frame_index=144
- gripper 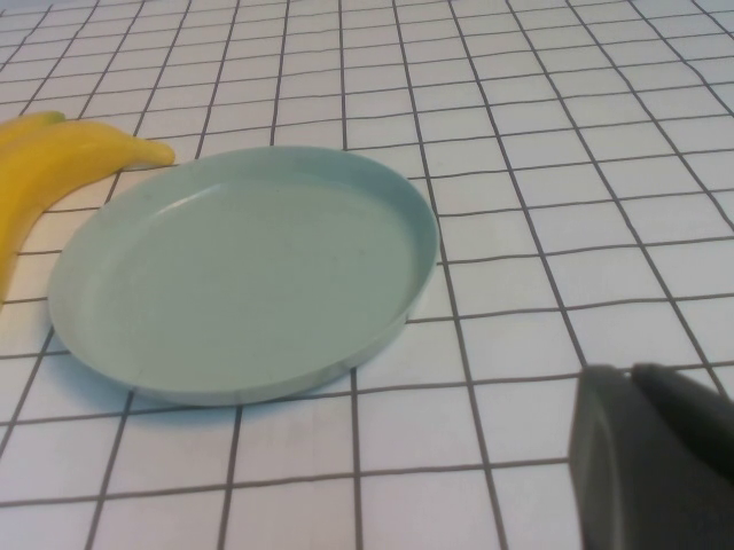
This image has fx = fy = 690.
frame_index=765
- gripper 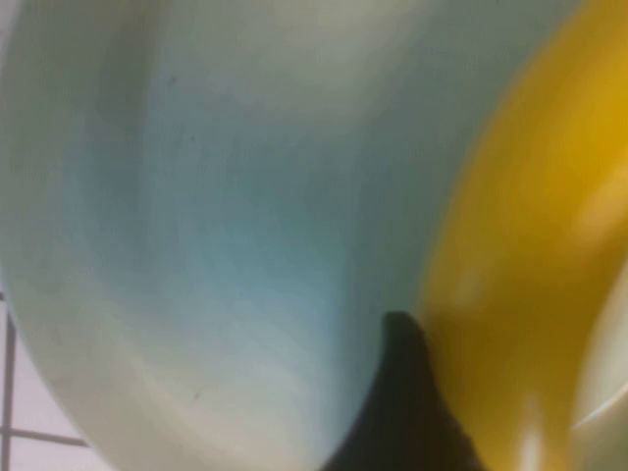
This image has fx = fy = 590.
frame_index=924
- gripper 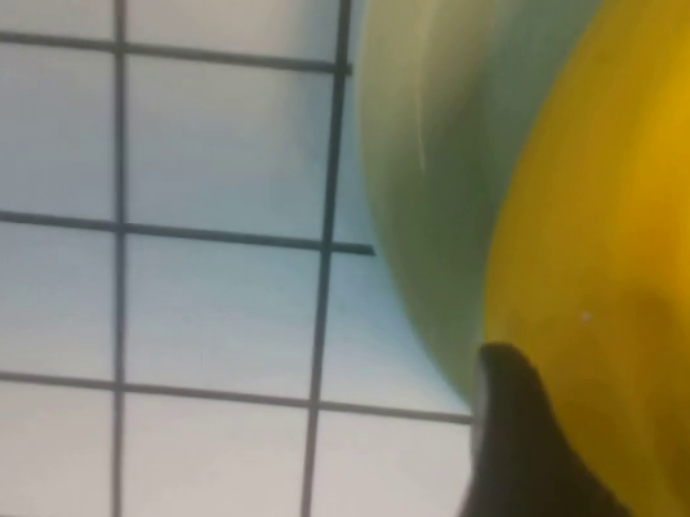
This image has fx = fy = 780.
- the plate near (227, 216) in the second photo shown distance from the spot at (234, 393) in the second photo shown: 0.050 m
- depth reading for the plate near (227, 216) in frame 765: 0.153 m
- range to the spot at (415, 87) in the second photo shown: 0.145 m
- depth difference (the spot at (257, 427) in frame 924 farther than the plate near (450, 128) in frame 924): 0.027 m
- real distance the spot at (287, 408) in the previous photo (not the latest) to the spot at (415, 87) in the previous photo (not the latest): 0.092 m
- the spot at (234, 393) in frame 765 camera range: 0.166 m
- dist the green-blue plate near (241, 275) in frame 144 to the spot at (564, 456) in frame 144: 0.182 m
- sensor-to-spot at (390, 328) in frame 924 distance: 0.189 m
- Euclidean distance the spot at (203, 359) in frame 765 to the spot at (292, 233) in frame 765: 0.043 m
